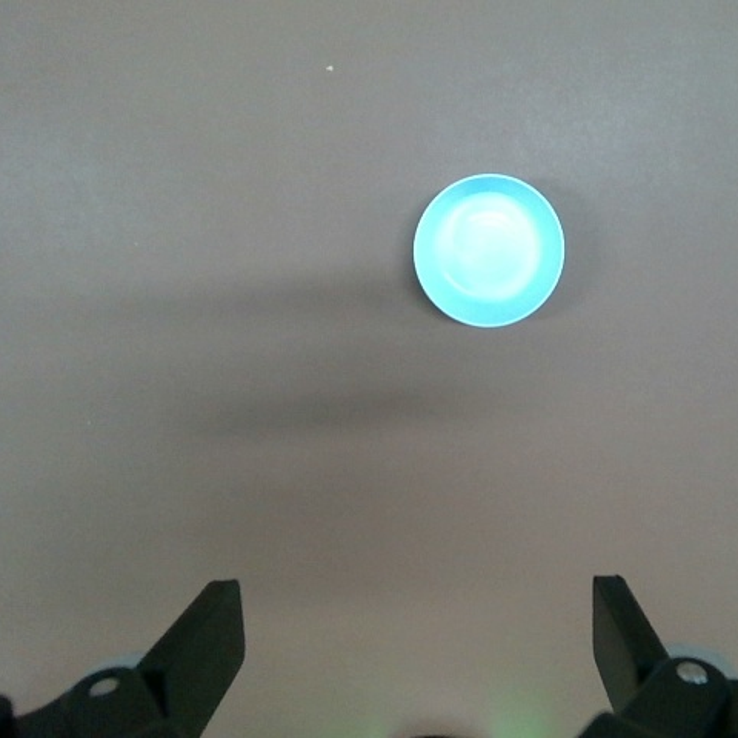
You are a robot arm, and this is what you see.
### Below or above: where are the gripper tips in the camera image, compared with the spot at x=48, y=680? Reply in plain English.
In the camera image, the gripper tips are above the spot at x=48, y=680.

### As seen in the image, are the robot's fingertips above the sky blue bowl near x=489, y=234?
No.

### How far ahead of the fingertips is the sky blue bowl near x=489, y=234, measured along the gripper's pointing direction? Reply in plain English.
Looking down the gripper's axis, the fingertips are behind the sky blue bowl by 35.8cm.

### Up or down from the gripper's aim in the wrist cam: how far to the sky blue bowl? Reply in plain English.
Seen from the wrist camera, the sky blue bowl sits off the gripper axis vertically, at 13.5cm up.

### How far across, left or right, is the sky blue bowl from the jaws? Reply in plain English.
Compared with the fingertips, the sky blue bowl sits off to the side by 4.1cm right.

